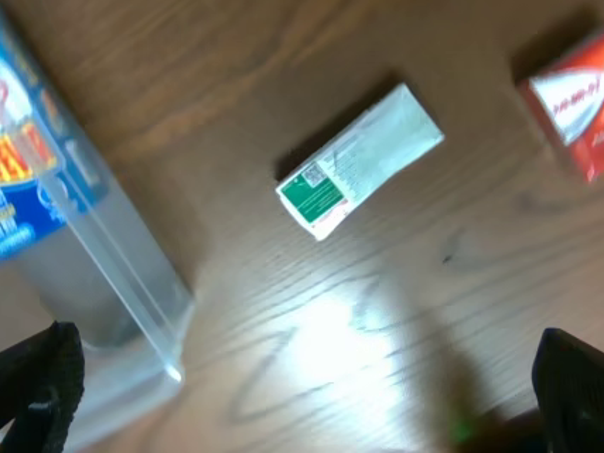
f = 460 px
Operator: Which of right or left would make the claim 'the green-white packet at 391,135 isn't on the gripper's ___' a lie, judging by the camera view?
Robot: Right
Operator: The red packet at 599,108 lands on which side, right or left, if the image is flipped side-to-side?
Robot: Left
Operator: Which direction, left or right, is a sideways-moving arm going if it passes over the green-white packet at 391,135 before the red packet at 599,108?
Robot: Right
